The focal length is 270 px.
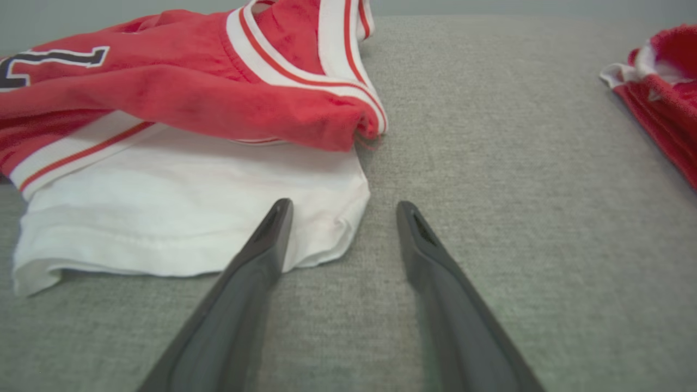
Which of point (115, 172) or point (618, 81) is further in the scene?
point (618, 81)

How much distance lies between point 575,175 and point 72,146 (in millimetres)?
219

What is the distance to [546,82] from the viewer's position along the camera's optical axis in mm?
155

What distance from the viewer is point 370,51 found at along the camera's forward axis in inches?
7.37

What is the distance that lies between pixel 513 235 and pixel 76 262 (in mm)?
149

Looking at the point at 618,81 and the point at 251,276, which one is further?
the point at 618,81

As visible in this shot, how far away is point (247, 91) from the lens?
9.6cm

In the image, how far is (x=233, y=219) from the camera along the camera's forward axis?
0.10 meters

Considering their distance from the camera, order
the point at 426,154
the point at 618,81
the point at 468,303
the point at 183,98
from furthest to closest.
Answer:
the point at 618,81 → the point at 426,154 → the point at 183,98 → the point at 468,303

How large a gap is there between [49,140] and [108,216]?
5.4cm

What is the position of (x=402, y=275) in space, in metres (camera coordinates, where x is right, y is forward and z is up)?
(0.018, 0.086, -0.026)

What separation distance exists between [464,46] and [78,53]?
233 millimetres

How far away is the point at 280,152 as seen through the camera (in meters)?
0.12

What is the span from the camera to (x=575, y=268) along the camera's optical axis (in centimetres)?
8.6

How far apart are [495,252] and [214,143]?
0.411 ft

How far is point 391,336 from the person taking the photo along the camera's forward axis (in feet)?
0.25

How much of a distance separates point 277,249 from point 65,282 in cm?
7.8

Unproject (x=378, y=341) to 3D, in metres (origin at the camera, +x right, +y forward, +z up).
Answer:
(0.009, 0.076, -0.042)

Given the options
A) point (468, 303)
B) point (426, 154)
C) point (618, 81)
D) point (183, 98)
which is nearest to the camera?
point (468, 303)

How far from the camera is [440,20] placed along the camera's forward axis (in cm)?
23.1

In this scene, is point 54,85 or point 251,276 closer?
point 251,276

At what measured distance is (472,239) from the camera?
3.66 inches

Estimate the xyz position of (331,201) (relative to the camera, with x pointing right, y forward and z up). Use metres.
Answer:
(-0.006, 0.103, -0.003)
